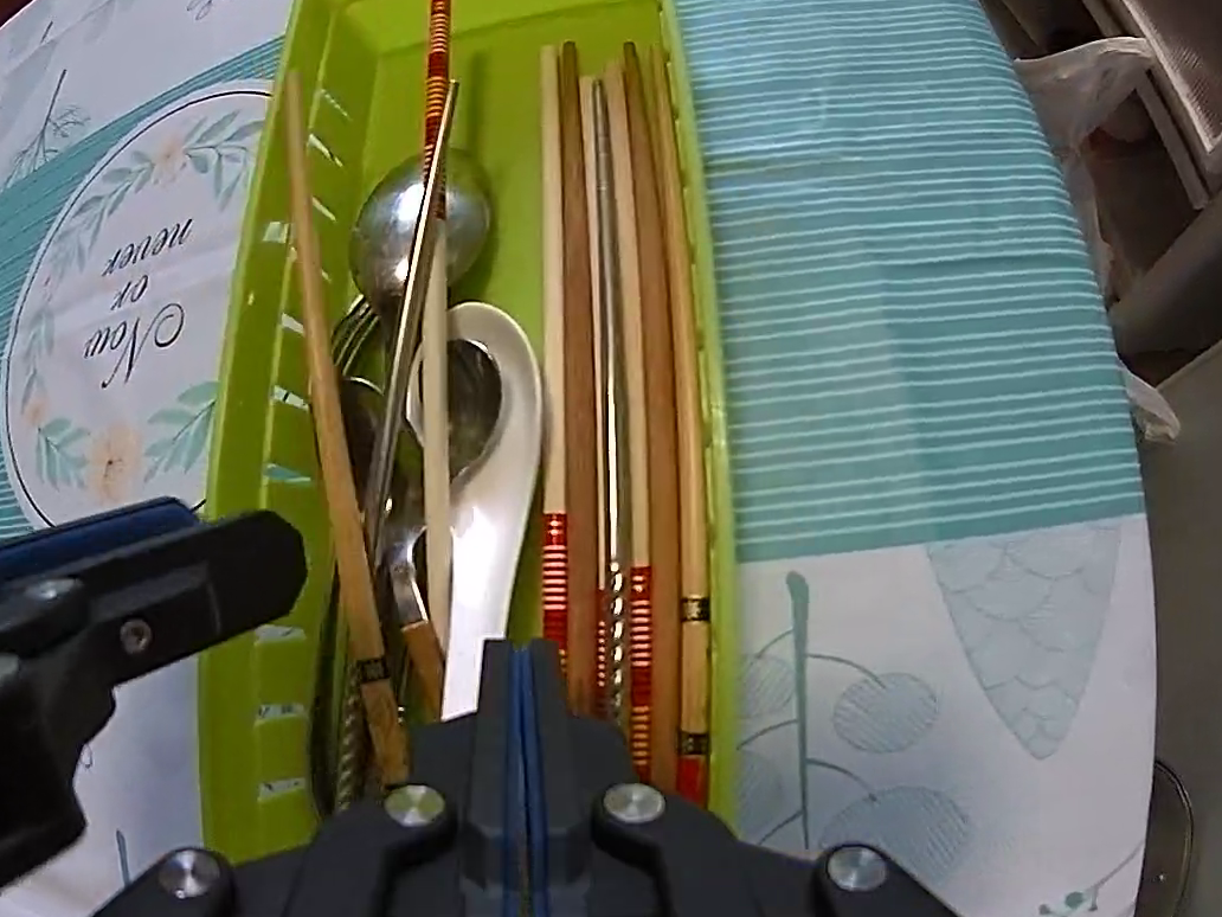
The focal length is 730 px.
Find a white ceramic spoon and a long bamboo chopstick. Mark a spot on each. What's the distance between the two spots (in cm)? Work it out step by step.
White ceramic spoon: at (495, 497), depth ~ 17.1 cm
Long bamboo chopstick: at (323, 390), depth ~ 17.3 cm
Gap in the image plane ~ 5.0 cm
Depth gap = 17.3 - 17.1 = 0.2 cm
Total distance = sqrt(gap in the image plane**2 + depth gap**2) = sqrt(5.0**2 + 0.2**2) = 5.0 cm
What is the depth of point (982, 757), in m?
0.136
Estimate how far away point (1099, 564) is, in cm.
13.4
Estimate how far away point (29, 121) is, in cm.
33.7
